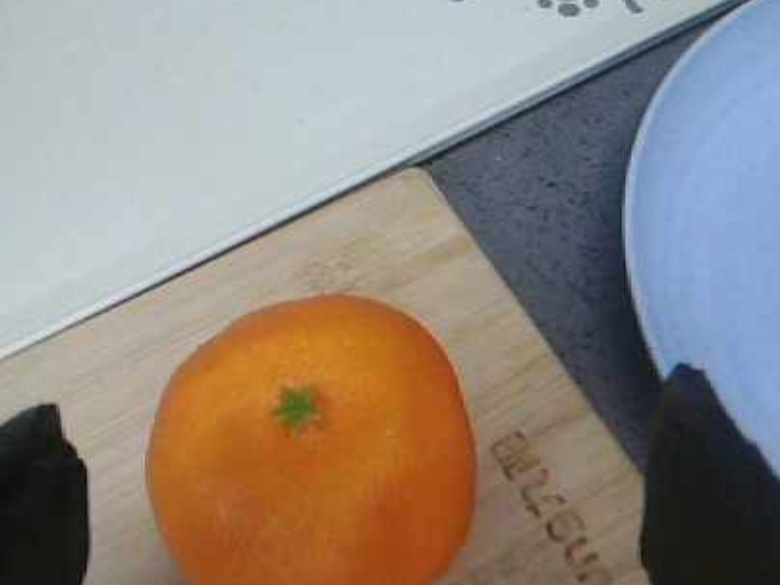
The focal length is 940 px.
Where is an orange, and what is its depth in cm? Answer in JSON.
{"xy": [311, 458], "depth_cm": 18.8}
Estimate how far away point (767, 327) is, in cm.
27.7
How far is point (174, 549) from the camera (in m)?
0.197
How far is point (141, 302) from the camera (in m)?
0.262
